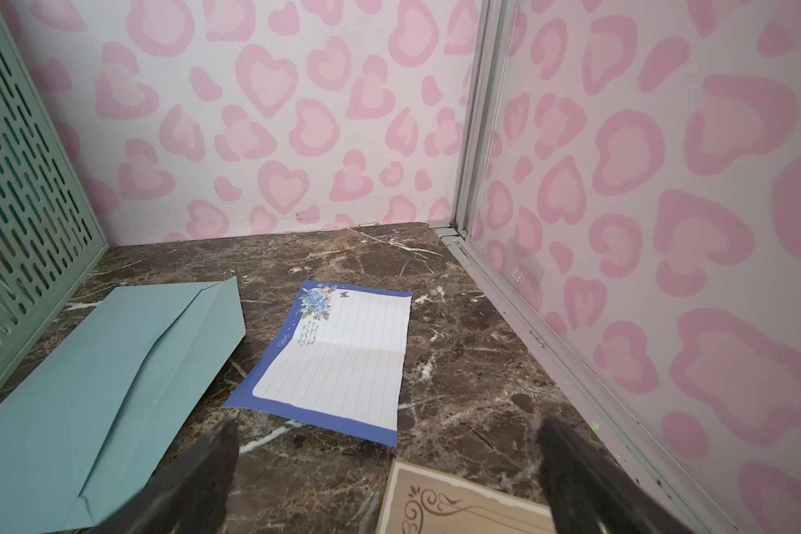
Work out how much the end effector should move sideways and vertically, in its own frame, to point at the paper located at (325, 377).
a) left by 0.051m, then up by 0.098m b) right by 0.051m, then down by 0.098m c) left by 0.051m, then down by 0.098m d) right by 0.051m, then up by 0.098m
c
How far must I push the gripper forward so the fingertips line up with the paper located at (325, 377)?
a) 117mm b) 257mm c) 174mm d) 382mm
a
